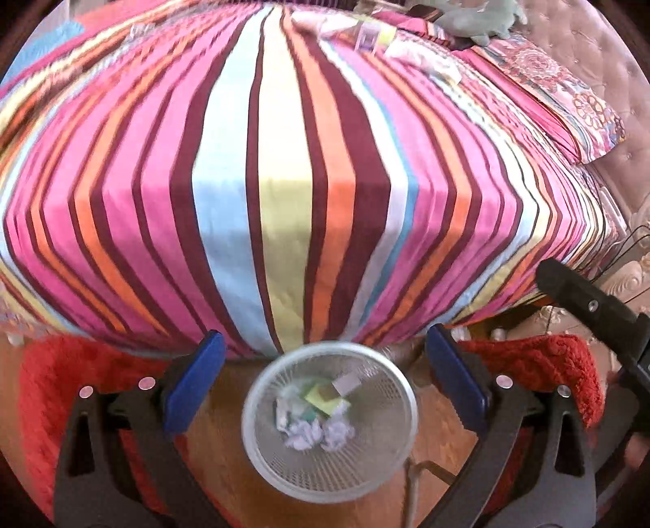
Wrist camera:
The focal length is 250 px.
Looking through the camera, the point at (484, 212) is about 17.0 centimetres away.
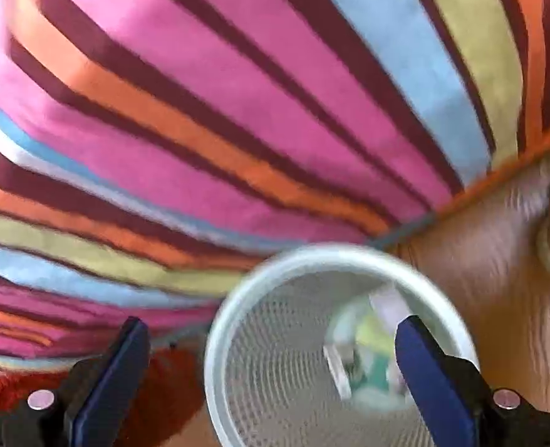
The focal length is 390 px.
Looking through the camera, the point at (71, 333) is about 35.4 centimetres away.
